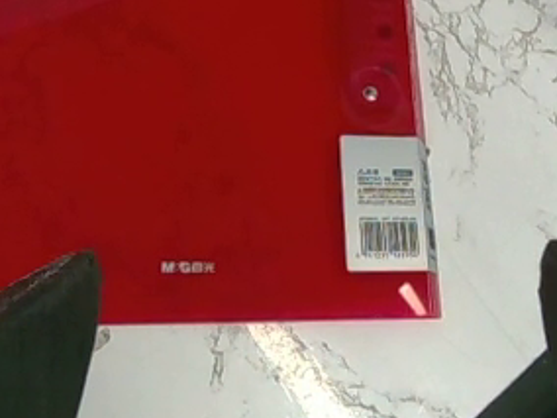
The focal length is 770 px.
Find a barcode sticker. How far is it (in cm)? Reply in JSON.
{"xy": [389, 236], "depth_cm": 38.5}
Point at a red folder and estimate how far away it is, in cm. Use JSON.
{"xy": [177, 22], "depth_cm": 39.3}
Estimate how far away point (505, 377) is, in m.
0.40
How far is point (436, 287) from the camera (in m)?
0.39
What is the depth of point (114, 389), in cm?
33.5
